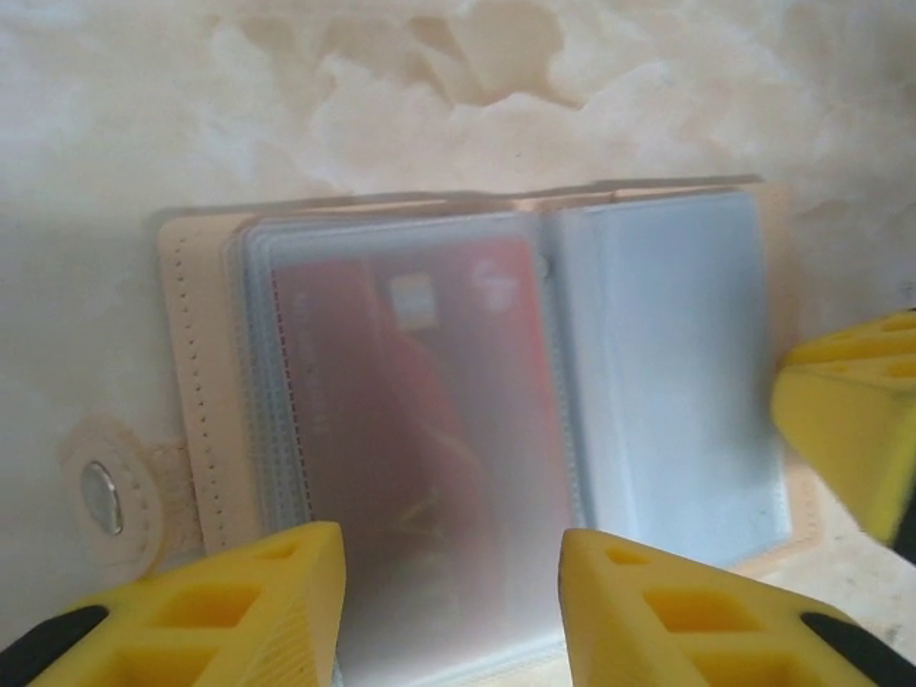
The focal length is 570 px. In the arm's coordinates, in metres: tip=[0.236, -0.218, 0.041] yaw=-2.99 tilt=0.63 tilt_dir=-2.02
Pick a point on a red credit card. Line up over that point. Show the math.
Red credit card: pixel (415, 415)
Going straight down, the gripper lands at: (411, 521)
Gap right in the picture ≈ 0.000 m
Gap up in the picture ≈ 0.021 m
Picture right, in the arm's axes = (cos(yaw), sin(yaw)) = (cos(-2.99), sin(-2.99)) = (-0.989, -0.151)
Picture up, in the arm's axes = (-sin(yaw), cos(yaw)) = (0.151, -0.989)
Move = gap right × picture right + gap up × picture up = 0.000 × (-0.989, -0.151) + 0.021 × (0.151, -0.989) = (0.003, -0.021) m
Goal = tip + move = (0.236, -0.218) + (0.003, -0.021) = (0.239, -0.239) m
Length of the move = √(0.003² + (-0.021)²) = 0.021 m
Lined up to begin with (within 0.02 m)? 0.021 ≥ 0.02, so no
